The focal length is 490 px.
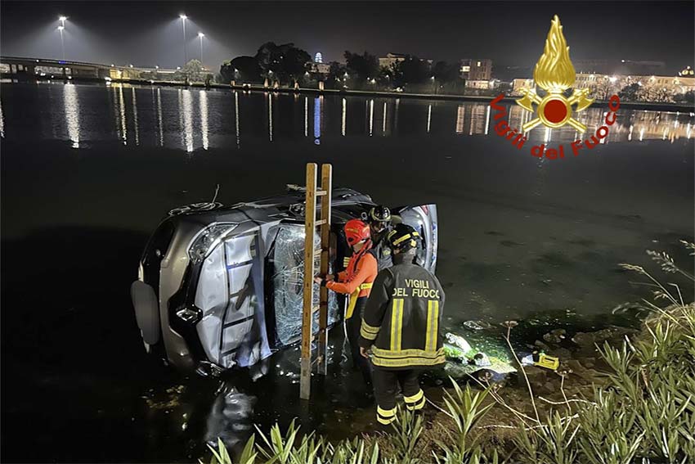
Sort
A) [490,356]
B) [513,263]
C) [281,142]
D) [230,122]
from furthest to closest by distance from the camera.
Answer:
[230,122] → [281,142] → [513,263] → [490,356]

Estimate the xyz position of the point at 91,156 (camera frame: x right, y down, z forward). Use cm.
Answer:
(-957, -282, 1838)

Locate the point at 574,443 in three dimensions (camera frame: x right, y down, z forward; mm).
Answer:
(1171, 1089, 2533)

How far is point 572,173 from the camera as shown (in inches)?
740

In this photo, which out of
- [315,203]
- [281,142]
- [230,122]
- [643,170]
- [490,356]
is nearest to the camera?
[315,203]

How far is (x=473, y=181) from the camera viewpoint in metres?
16.5

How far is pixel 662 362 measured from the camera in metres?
3.03

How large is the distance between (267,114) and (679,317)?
40.7 meters

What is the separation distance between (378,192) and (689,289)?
8.29 m

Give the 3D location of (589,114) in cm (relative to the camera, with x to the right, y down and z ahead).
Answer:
(3499, -1699, 7081)

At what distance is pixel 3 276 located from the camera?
6727 mm

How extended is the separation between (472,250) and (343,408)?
17.5 feet

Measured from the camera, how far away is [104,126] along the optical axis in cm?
2872

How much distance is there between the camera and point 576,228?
10359mm

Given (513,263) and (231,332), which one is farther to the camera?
(513,263)

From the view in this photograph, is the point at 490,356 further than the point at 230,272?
Yes

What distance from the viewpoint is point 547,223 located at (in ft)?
35.3

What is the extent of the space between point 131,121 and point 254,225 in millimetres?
31694

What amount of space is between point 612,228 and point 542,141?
20912 millimetres

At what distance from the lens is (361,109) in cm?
5538

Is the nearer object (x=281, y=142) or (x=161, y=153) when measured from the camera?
(x=161, y=153)

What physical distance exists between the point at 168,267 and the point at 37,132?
82.4 feet

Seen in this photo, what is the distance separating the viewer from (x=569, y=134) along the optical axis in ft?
119
